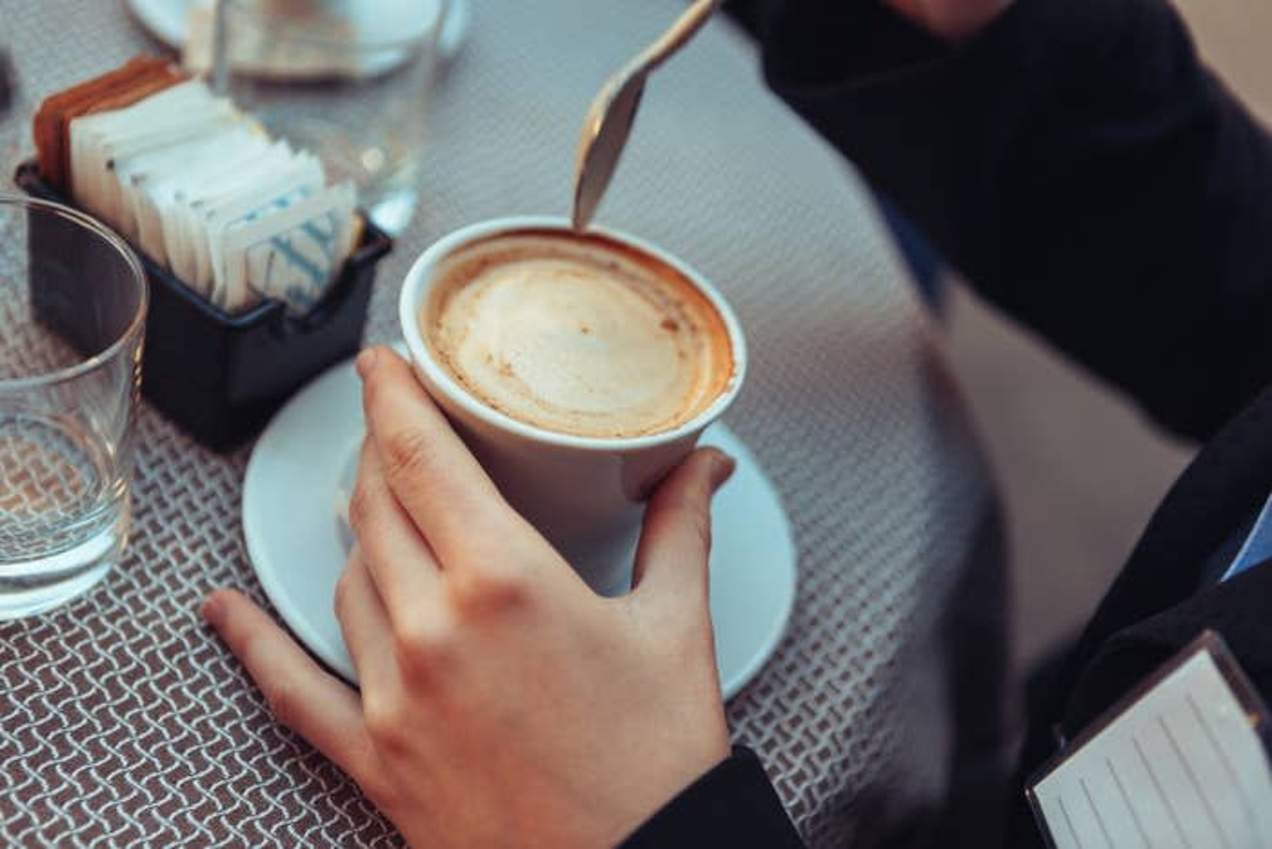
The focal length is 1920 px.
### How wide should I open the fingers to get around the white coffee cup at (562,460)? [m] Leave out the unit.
0.096

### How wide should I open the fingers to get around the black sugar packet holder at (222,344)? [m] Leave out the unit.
0.074

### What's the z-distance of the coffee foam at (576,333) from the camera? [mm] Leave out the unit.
493

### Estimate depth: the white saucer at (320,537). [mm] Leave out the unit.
496

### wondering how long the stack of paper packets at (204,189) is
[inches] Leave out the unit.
3.4

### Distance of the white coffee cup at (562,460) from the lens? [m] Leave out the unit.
0.454

